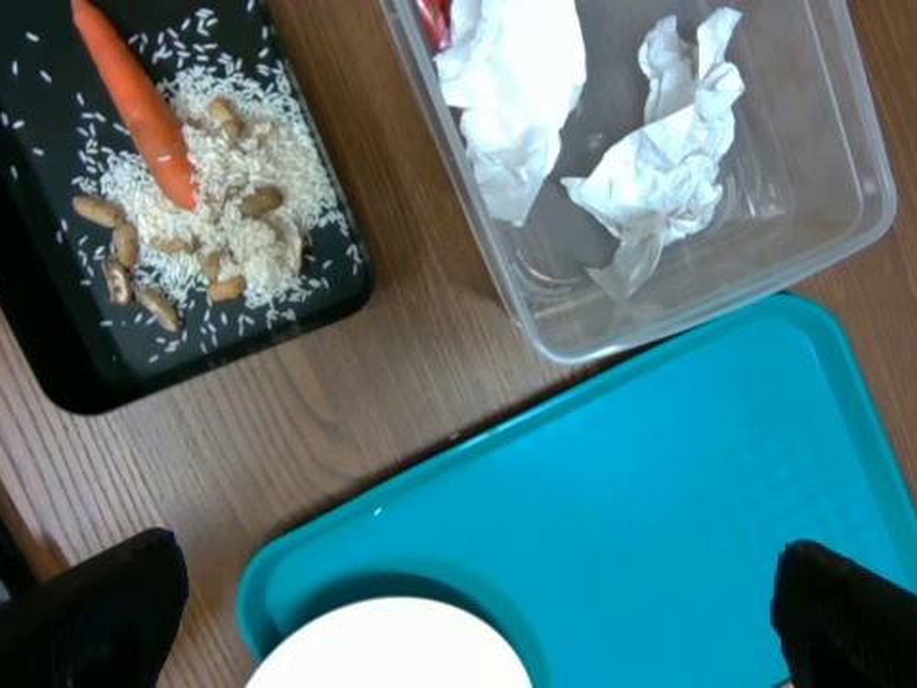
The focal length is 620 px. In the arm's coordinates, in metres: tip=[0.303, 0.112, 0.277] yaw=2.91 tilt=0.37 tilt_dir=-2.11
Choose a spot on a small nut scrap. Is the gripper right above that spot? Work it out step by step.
Small nut scrap: at (100, 211)
Going straight down, the gripper lands at: (425, 351)
Gap right in the picture: about -0.181 m
Gap up in the picture: about 0.079 m
Picture right, in the arm's axes = (cos(yaw), sin(yaw)) = (cos(2.91), sin(2.91)) = (-0.973, 0.230)
Picture up, in the arm's axes = (-sin(yaw), cos(yaw)) = (-0.230, -0.973)
Move = gap right * picture right + gap up * picture up = -0.181 * (-0.973, 0.230) + 0.079 * (-0.230, -0.973) = (0.158, -0.118) m
Goal = tip + move = (0.303, 0.112) + (0.158, -0.118) = (0.461, -0.006) m
Length of the move = sqrt(0.158^2 + (-0.118)^2) = 0.197 m
Lined up (within 0.02 m)? 0.197 >= 0.02, so no
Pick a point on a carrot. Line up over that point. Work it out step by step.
Carrot: at (149, 121)
Going straight down, the gripper lands at: (425, 351)
Gap right in the picture: about -0.145 m
Gap up in the picture: about 0.124 m
Picture right, in the arm's axes = (cos(yaw), sin(yaw)) = (cos(2.91), sin(2.91)) = (-0.973, 0.230)
Picture up, in the arm's axes = (-sin(yaw), cos(yaw)) = (-0.230, -0.973)
Move = gap right * picture right + gap up * picture up = -0.145 * (-0.973, 0.230) + 0.124 * (-0.230, -0.973) = (0.113, -0.154) m
Goal = tip + move = (0.303, 0.112) + (0.113, -0.154) = (0.416, -0.042) m
Length of the move = sqrt(0.113^2 + (-0.154)^2) = 0.191 m
Lined up before moving (within 0.02 m)? 0.191 >= 0.02, so no
